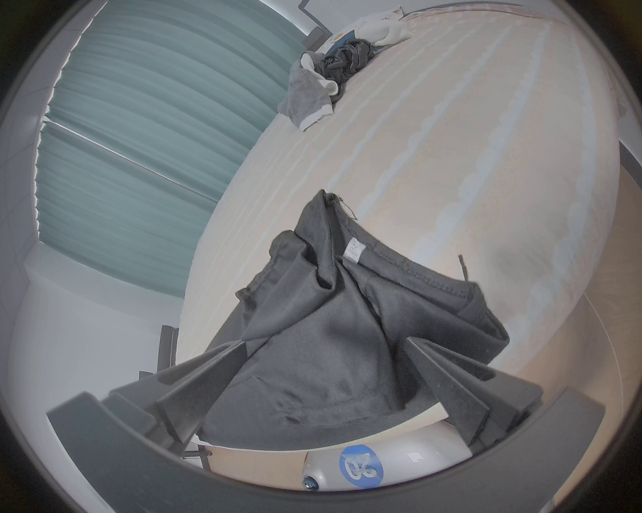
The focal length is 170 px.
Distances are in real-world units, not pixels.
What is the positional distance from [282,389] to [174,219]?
6.611 feet

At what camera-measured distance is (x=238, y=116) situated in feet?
3.62

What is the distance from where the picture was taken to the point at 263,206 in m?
0.36

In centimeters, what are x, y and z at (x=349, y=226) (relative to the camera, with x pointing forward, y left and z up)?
(16.3, -2.8, 2.8)

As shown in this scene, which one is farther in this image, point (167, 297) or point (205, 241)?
point (167, 297)

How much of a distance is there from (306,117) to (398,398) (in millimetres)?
497

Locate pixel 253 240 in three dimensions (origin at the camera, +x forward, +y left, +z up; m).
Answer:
(0.330, 0.132, 0.033)

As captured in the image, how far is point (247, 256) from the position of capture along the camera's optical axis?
12.89 inches

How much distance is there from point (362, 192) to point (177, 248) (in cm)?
224.1

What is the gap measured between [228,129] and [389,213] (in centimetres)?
166.7

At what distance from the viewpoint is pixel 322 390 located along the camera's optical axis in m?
0.11

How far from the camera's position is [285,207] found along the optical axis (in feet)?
0.92

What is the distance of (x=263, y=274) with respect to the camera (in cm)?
23.1

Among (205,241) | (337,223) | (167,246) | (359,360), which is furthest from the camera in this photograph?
(167,246)

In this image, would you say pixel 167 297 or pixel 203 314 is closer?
pixel 203 314

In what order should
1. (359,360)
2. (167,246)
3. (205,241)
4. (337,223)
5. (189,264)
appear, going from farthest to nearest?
(189,264) → (167,246) → (205,241) → (337,223) → (359,360)

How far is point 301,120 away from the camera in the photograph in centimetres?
36.0

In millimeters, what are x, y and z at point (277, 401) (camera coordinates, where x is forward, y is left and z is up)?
(133, 41, -138)

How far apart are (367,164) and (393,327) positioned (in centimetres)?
16.8

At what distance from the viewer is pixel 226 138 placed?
1190 mm

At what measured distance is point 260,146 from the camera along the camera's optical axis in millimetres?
785

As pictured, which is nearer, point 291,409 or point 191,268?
point 291,409

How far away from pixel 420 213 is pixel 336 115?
0.982ft
